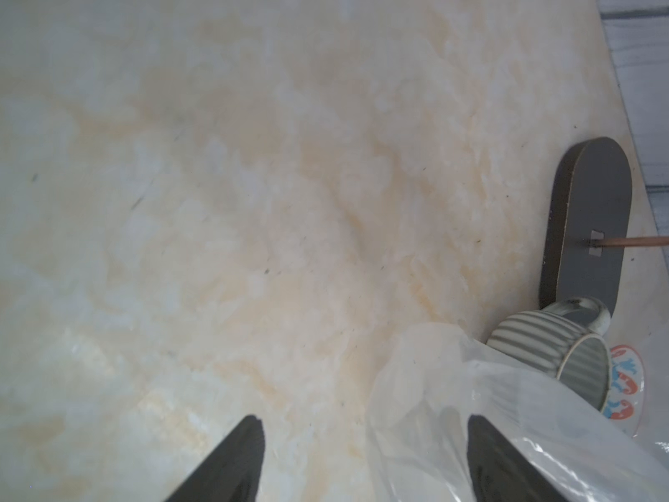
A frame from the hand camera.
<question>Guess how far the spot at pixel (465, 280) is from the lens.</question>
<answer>It's 0.253 m away.</answer>
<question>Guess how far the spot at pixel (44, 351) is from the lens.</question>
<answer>It's 0.159 m away.</answer>
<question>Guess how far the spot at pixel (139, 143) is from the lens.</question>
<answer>It's 0.171 m away.</answer>
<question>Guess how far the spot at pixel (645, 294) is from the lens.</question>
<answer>It's 0.355 m away.</answer>
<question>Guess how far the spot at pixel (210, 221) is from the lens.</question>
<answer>It's 0.184 m away.</answer>
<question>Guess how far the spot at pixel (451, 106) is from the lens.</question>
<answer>It's 0.242 m away.</answer>
